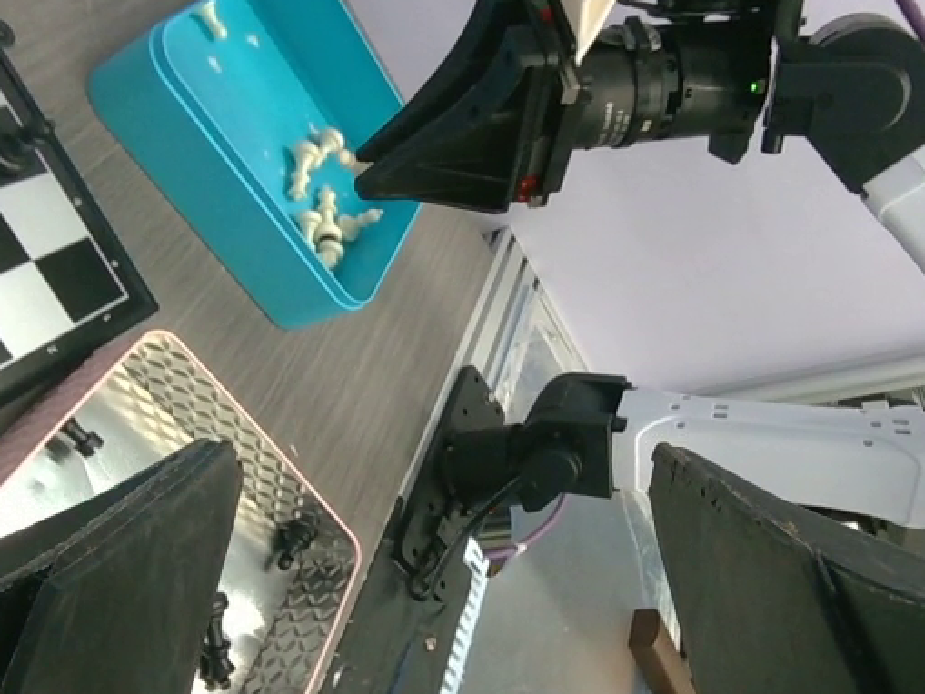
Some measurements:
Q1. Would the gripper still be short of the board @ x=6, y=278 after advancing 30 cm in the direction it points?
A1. no

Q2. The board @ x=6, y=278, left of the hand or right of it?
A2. left

